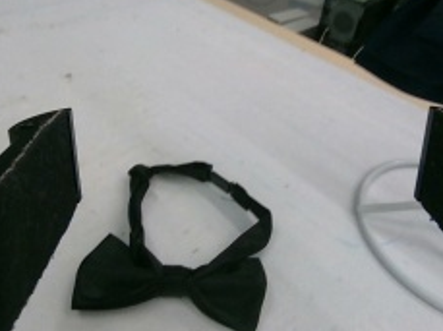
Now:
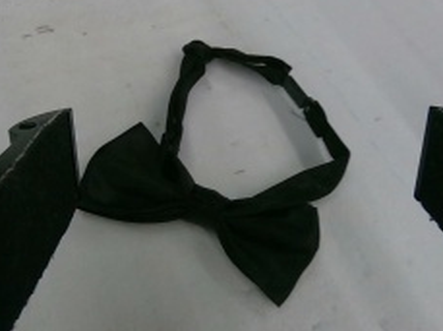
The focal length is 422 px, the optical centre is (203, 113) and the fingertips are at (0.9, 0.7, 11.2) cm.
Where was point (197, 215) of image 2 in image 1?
[171, 288]
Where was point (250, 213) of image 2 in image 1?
[210, 272]
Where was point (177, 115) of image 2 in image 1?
[136, 218]
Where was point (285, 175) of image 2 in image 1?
[229, 242]
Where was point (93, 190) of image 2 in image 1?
[86, 291]
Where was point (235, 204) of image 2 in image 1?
[197, 270]
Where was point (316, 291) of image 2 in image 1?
[277, 320]
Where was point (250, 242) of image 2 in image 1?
[217, 296]
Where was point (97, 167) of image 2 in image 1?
[85, 275]
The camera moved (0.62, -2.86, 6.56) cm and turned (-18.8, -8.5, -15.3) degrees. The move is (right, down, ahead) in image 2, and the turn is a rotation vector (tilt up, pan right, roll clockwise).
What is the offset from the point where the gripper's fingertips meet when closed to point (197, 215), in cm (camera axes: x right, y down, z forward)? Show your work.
Same point in image 1: (171, 288)
Lens distortion: small
With the camera's turn undone = (171, 288) rotated by (18.8, 8.5, 15.3) degrees = (210, 136)
Shift in y = 136 - 215 = -79 px
Pixels from centre = 136 - 113 = 23 px
Depth = (focal length · move down - pixels from centre · move ahead) / shift = (422 · (-2.86) - 23 · 6.56) / (-79) = (-1206.92 - 150.88) / (-79) = -1357.8 / (-79) = 17.2 cm
Right of the camera = (x - centre x) · depth / focal length = (197 - 203) · 17.2 / 422 = -0.2 cm
Down from the camera = (y - centre y) · depth / focal length = (215 - 113) · 17.2 / 422 = 4.2 cm
Offset = (right, down, depth) - fingertips = (-0.2, 4.2, 17.2) - (0.9, 0.7, 11.2) = (-1.1, 3.5, 6.0) cm
Is that point where the fingertips would close? no
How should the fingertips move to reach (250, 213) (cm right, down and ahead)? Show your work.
Same point in image 1: (210, 272)
Lens distortion: small
With the camera's turn undone = (210, 272) rotated by (18.8, 8.5, 15.3) degrees = (248, 133)
Shift in y = 133 - 213 = -80 px
Pixels from centre = 133 - 113 = 20 px
Depth = (focal length · move down - pixels from centre · move ahead) / shift = (422 · (-2.86) - 20 · 6.56) / (-80) = (-1206.92 - 131.2) / (-80) = -1338.12 / (-80) = 16.7 cm
Right of the camera = (x - centre x) · depth / focal length = (250 - 203) · 16.7 / 422 = 1.9 cm
Down from the camera = (y - centre y) · depth / focal length = (213 - 113) · 16.7 / 422 = 4.0 cm
Offset = (right, down, depth) - fingertips = (1.9, 4.0, 16.7) - (0.9, 0.7, 11.2) = (1.0, 3.3, 5.5) cm
Is that point where the fingertips would close? no
